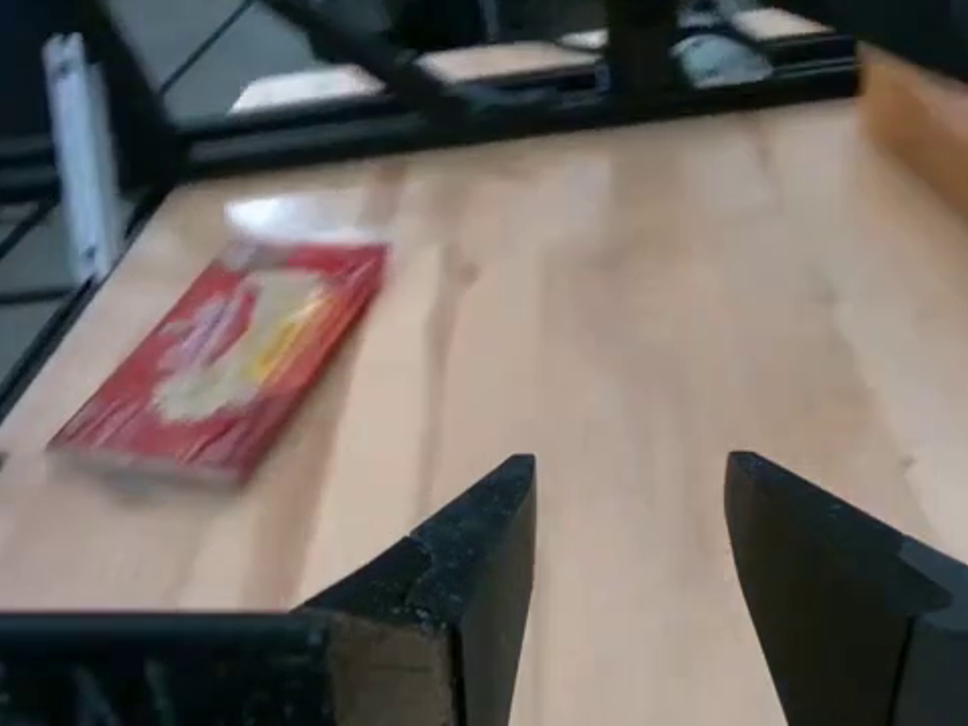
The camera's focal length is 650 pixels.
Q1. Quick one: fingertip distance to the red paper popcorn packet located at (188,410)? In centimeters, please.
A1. Close to 25.5 centimeters.

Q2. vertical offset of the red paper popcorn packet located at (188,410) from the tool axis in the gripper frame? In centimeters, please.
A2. Move the gripper 6.5 centimeters down.

